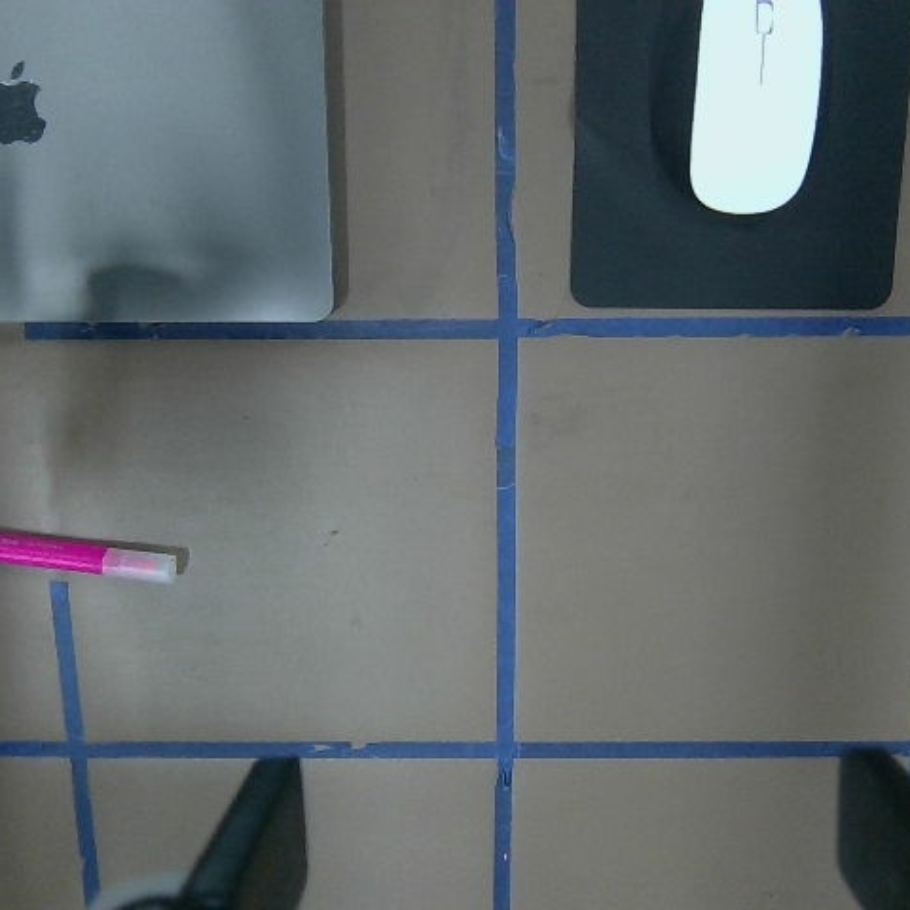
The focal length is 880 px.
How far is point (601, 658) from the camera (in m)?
0.50
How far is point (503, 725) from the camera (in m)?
0.51
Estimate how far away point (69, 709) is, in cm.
50.4
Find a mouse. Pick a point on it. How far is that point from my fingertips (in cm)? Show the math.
Where the fingertips would meet: pixel (565, 772), depth ≈ 16.0 cm
Mouse: pixel (759, 46), depth ≈ 40.8 cm
Ahead = object depth - fingertip depth = 40.8 - 16.0 = 24.8 cm
Right of the fingertips ≈ 10.8 cm
Down from the fingertips ≈ -24.7 cm
Total distance = sqrt(ahead^2 + right^2 + down^2) = sqrt(24.8^2 + 10.8^2 + (-24.7)^2) = 36.6 cm
